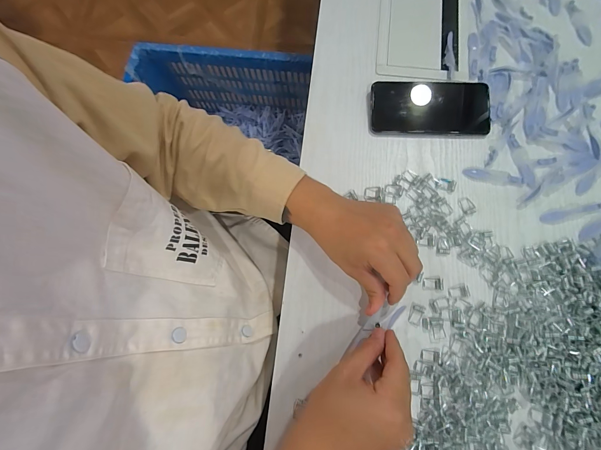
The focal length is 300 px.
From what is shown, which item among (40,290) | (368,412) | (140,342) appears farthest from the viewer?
(140,342)

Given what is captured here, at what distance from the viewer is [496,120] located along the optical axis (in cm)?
40.8

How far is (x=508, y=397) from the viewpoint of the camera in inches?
12.32

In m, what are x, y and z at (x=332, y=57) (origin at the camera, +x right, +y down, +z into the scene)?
(0.052, -0.260, 0.477)

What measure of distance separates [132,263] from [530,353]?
0.43 m

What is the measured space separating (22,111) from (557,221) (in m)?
0.55

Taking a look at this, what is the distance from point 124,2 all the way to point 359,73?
1680mm

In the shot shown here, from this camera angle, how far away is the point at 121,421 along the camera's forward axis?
0.814 feet

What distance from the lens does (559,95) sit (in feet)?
1.36

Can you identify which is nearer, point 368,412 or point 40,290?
point 40,290

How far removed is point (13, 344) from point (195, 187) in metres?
0.24

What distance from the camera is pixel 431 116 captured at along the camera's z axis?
409 millimetres

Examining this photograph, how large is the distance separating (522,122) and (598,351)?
29.6 cm

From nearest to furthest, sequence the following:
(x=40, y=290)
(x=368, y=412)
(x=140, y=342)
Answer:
1. (x=40, y=290)
2. (x=368, y=412)
3. (x=140, y=342)

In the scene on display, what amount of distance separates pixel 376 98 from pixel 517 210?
24.1 cm

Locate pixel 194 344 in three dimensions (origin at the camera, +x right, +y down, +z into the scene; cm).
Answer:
(-11.1, 12.6, 31.5)

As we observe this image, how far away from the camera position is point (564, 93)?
1.370ft

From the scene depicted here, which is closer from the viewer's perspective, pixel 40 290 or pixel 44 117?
pixel 40 290

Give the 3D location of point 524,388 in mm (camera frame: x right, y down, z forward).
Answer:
(251, 183, 314)

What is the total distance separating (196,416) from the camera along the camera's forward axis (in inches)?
11.97

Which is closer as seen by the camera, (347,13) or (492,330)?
(492,330)

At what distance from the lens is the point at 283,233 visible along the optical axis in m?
0.47

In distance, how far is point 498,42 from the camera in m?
0.45
